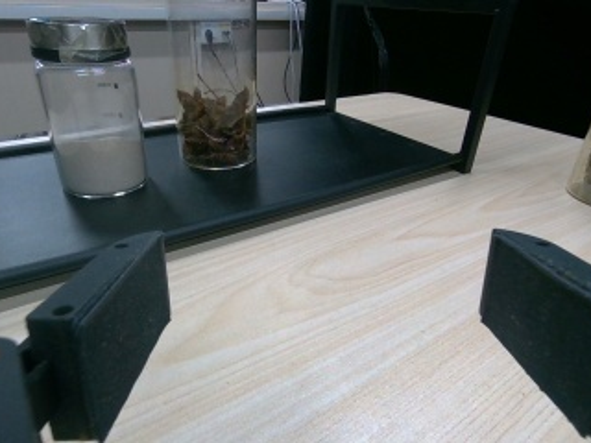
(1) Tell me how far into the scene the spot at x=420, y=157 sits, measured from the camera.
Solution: Roughly 14.4in from the viewpoint.
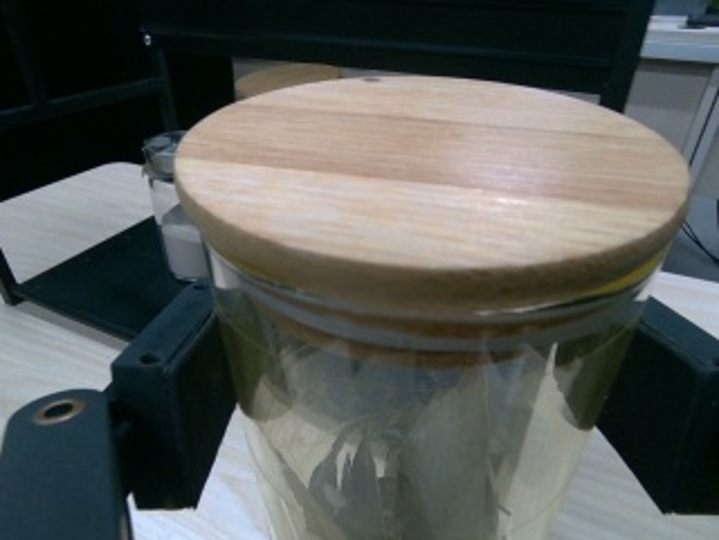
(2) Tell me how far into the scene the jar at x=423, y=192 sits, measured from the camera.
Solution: Roughly 2.2in from the viewpoint.
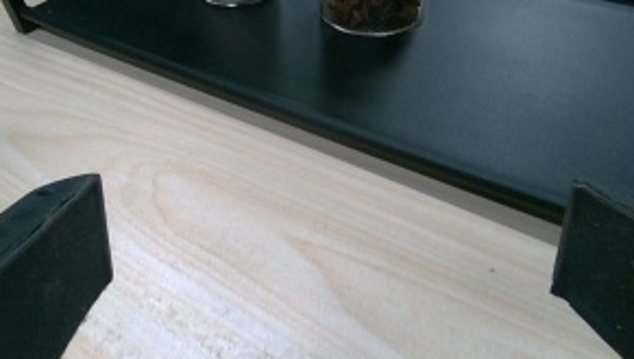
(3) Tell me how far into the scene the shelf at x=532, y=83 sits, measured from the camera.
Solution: Roughly 9.5in from the viewpoint.
